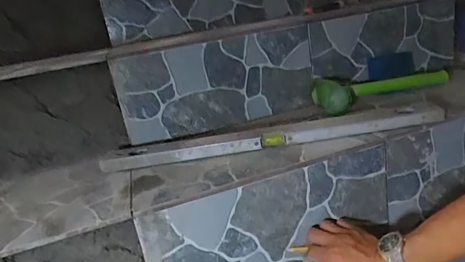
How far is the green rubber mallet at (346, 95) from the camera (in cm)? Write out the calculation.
Edges: (311, 91), (447, 81)
Actual size ≈ 29.2 cm
Size in pixels = sqrt((447 - 311)^2 + (91 - 81)^2) = 136 px
Focal length ≈ 370 px
Depth = focal length * actual size / size in pixels = 370 * 29.2 / 136 = 79.4 cm
